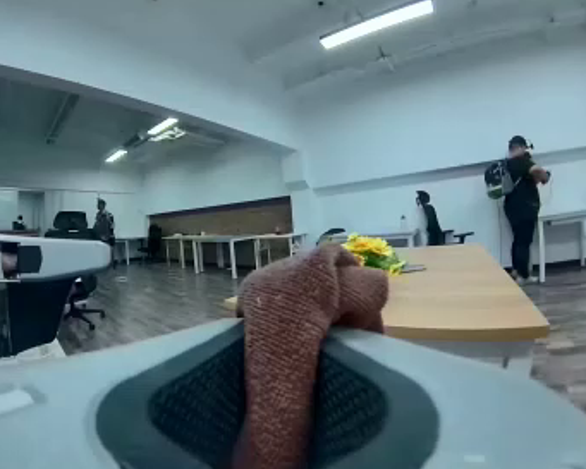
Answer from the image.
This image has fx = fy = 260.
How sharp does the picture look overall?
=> Rather soft and low in detail.
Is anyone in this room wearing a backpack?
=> Yes, one person is.
depth from camera for the plant seen at (370,253)
(Unit: centimetres)
=> about 71 cm
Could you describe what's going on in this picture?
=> This is a spacious room with pale walls, a dark wood-look floor and several tables and office chairs. A brownish-red knitted cloth hangs in the foreground near a wooden table with yellow flowers, and a few people are in the background.
